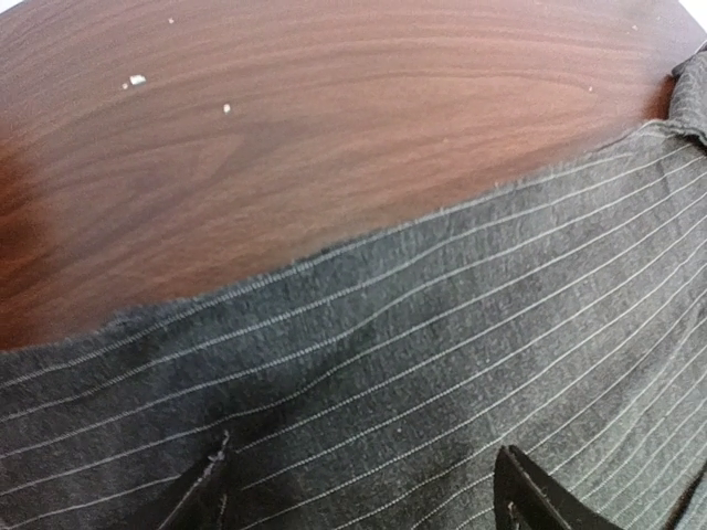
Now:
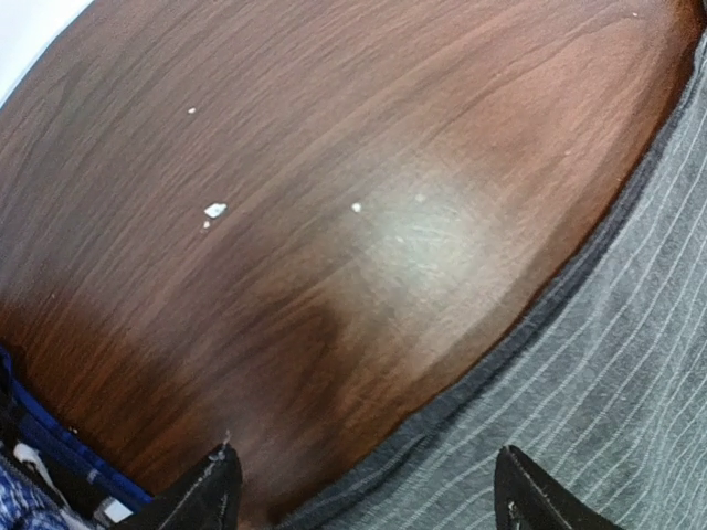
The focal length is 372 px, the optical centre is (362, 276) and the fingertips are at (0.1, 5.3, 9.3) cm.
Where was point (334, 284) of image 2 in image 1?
[174, 151]
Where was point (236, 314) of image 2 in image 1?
[98, 148]
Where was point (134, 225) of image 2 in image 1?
[86, 72]
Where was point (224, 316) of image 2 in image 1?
[90, 146]
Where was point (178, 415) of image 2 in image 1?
[11, 210]
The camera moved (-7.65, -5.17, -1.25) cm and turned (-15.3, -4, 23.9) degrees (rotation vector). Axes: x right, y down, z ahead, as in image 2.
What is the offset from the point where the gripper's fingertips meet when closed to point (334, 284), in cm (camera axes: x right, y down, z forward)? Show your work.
In image 1: (174, 151)
Lens distortion: too large to triangulate
Depth ≈ 13.4 cm
Right of the camera = (x - centre x) · depth / focal length = (334 - 362) · 13.4 / 372 = -1.0 cm
Down from the camera = (y - centre y) · depth / focal length = (284 - 276) · 13.4 / 372 = 0.3 cm
Offset = (right, down, depth) - fingertips = (-1.0, 0.3, 13.4) - (0.1, 5.3, 9.3) = (-1.1, -5.0, 4.1) cm
Between the fingers? no
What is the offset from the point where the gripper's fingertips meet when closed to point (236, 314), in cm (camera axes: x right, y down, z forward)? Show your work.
In image 1: (98, 148)
Lens distortion: too large to triangulate
Depth ≈ 13.3 cm
Right of the camera ≈ -4.7 cm
Down from the camera ≈ 1.4 cm
Offset = (right, down, depth) - fingertips = (-4.7, 1.4, 13.3) - (0.1, 5.3, 9.3) = (-4.8, -3.9, 4.0) cm
Between the fingers? no
